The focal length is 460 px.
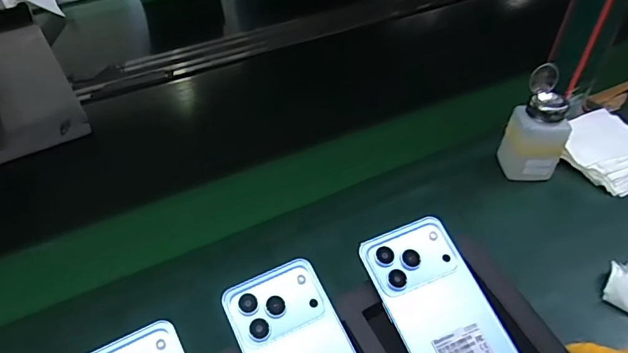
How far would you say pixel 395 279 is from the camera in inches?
14.58

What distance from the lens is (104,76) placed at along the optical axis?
77.9cm

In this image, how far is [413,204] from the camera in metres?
0.562

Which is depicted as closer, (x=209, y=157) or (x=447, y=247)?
(x=447, y=247)

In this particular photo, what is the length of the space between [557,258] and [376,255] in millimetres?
252

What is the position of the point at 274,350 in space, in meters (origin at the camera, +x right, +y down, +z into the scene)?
(-0.030, 0.127, 0.334)

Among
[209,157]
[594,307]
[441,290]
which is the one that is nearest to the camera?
[441,290]

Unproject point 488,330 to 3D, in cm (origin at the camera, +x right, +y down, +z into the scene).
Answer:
(13.0, 11.7, 36.4)

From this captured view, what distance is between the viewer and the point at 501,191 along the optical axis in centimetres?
57.6

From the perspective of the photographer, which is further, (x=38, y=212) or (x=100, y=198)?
(x=100, y=198)

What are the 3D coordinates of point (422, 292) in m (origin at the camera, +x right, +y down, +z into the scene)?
(0.084, 0.091, 0.372)

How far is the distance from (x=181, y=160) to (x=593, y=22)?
638 mm

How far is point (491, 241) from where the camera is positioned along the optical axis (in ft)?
1.739

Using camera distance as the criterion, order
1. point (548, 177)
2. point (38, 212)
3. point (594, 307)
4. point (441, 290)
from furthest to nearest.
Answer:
point (38, 212), point (548, 177), point (594, 307), point (441, 290)

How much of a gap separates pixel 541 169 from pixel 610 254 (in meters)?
0.112

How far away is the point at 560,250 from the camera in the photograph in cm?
52.3

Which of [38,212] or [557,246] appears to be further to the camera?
[38,212]

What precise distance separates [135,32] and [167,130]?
71.23 inches

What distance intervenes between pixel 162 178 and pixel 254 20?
118.9cm

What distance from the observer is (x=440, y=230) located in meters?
0.393

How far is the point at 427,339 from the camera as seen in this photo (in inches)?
14.05

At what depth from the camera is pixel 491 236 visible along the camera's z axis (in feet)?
1.754

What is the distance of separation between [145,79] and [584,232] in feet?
2.197
